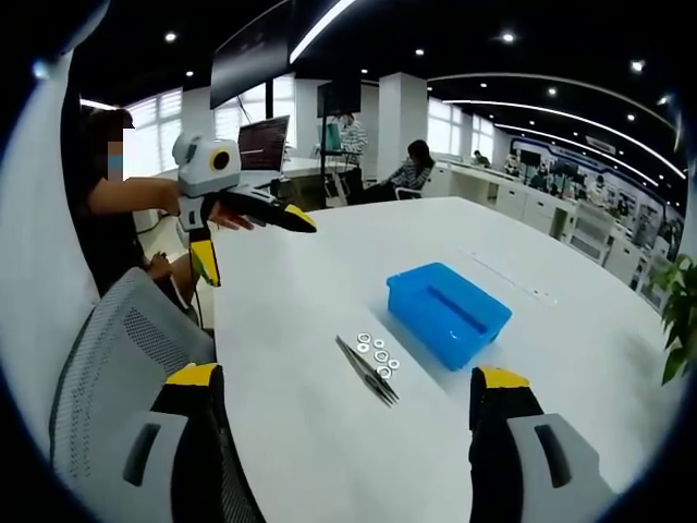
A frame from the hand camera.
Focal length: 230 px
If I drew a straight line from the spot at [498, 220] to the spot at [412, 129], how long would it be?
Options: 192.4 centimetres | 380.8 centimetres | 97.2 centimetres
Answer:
380.8 centimetres
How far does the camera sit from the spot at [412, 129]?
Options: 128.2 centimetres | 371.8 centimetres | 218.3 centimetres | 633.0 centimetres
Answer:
371.8 centimetres
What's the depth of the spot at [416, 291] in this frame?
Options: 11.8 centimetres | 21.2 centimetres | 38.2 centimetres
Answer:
38.2 centimetres
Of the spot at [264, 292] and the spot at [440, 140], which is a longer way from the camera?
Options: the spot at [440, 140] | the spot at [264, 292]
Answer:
the spot at [440, 140]
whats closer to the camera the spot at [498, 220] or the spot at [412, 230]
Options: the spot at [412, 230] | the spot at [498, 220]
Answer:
the spot at [412, 230]
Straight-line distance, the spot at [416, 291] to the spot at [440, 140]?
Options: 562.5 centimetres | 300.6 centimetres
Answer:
562.5 centimetres
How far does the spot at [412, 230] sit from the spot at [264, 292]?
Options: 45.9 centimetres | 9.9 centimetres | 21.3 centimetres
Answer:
45.9 centimetres
